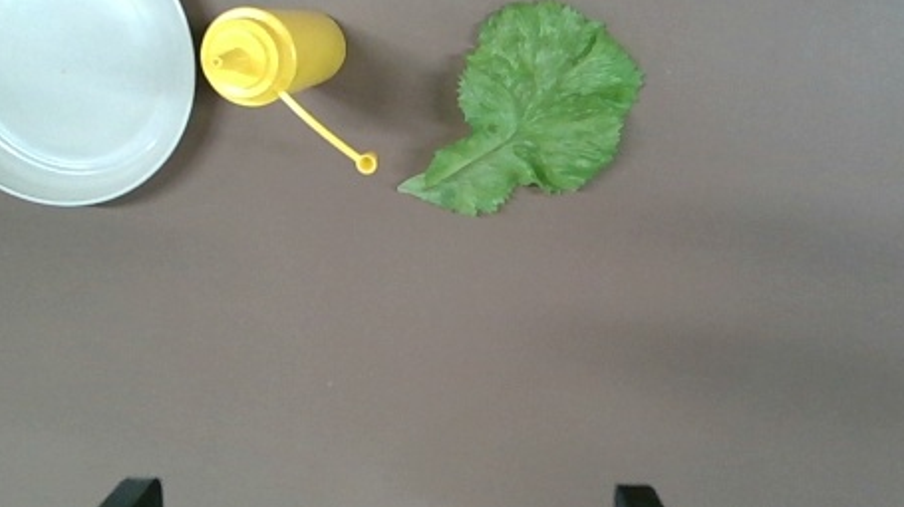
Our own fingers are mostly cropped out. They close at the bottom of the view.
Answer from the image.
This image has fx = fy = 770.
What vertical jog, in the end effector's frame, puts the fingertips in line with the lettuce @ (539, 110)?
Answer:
Up 9 cm
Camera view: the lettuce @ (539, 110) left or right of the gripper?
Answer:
Right
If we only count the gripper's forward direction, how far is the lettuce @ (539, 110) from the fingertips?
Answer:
35 cm
